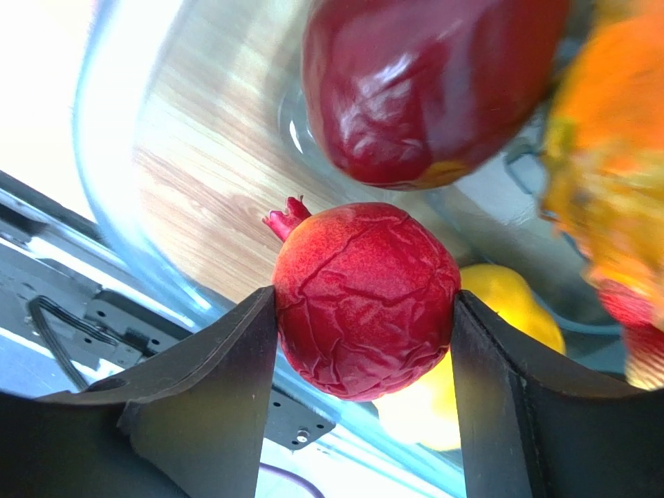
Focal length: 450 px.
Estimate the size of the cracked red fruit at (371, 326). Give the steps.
Actual span ≈ 6.0 cm
Endpoints: (355, 203), (381, 395)
Span in the image = sqrt((381 - 355)^2 + (395 - 203)^2) = 194 px
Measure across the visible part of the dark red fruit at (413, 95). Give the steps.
Actual span ≈ 7.0 cm
Endpoints: (305, 95), (543, 95)
Span in the image = 543 - 305 = 238 px
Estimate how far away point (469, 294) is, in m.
0.13
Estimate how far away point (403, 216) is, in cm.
14.4
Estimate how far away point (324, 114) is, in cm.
13.2
